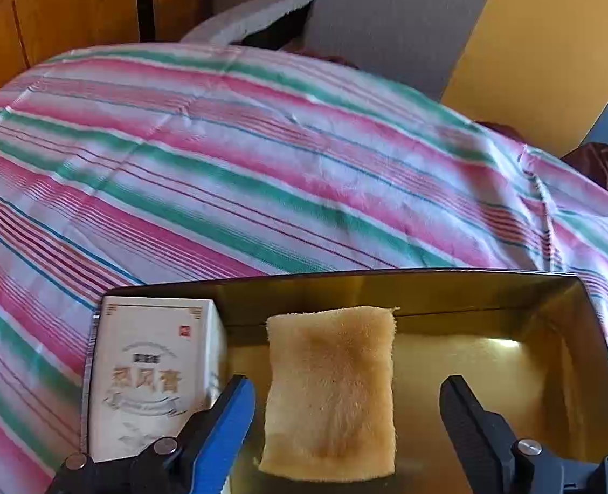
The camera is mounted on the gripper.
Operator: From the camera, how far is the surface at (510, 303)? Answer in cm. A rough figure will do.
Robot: approximately 18 cm
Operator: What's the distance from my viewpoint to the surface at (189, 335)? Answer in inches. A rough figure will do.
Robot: approximately 5 in
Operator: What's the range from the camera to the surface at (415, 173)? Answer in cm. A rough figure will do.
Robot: approximately 26 cm
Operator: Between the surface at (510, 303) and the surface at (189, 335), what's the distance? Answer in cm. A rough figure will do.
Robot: approximately 19 cm
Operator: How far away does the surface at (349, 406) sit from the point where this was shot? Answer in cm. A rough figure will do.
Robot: approximately 12 cm
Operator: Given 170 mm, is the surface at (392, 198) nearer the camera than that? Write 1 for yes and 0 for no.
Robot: 0
